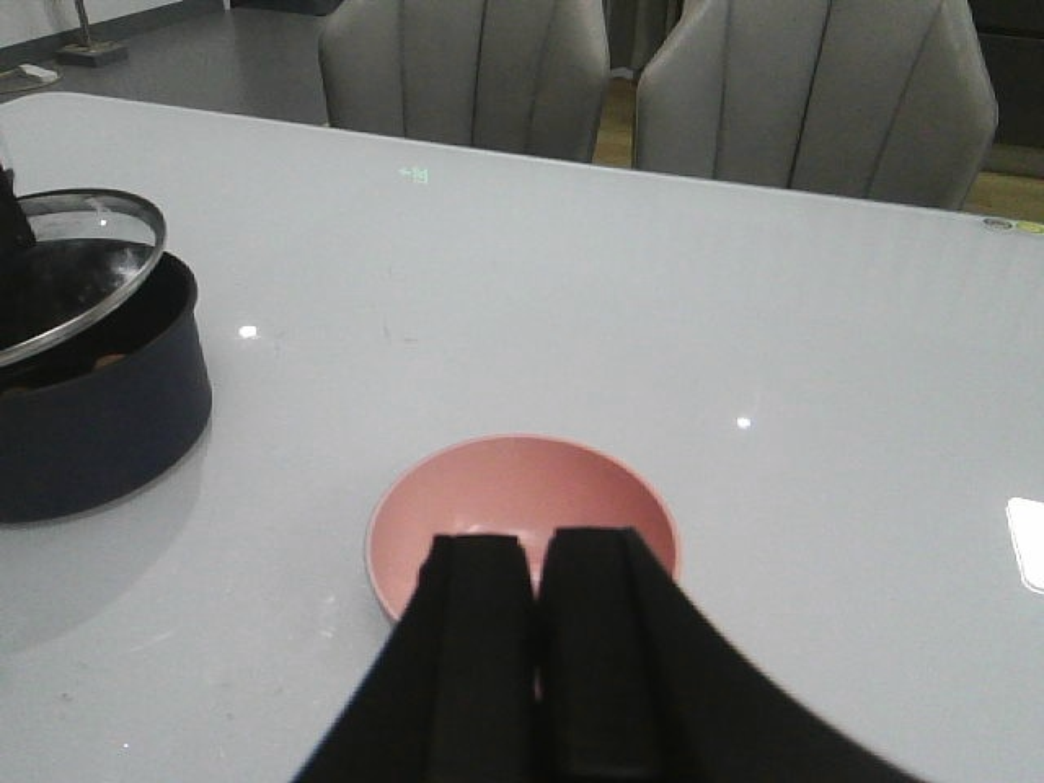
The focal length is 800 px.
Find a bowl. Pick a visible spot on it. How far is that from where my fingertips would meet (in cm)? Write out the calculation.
Where the fingertips would meet: at (537, 593), depth: about 11.7 cm
Bowl: at (524, 488), depth: about 40.4 cm
Ahead = object depth - fingertip depth = 40.4 - 11.7 = 28.7 cm
Right of the fingertips: about 0.1 cm
Down from the fingertips: about 2.6 cm
Total distance = sqrt(ahead^2 + right^2 + down^2) = sqrt(28.7^2 + 0.1^2 + 2.6^2) = 28.8 cm
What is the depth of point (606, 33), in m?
1.198
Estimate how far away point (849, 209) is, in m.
0.792
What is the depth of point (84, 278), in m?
0.430
